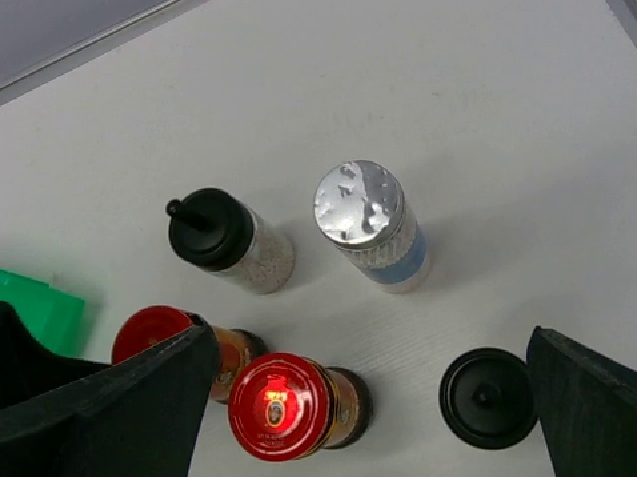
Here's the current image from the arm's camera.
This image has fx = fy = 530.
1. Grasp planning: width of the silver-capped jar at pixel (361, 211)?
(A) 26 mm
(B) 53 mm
(B) 53 mm
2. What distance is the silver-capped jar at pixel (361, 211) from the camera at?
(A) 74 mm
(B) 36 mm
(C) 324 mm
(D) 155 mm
(C) 324 mm
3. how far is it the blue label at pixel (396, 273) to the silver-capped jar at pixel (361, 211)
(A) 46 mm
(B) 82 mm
(B) 82 mm
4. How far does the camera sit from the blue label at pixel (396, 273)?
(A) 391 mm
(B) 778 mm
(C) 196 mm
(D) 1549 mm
(A) 391 mm
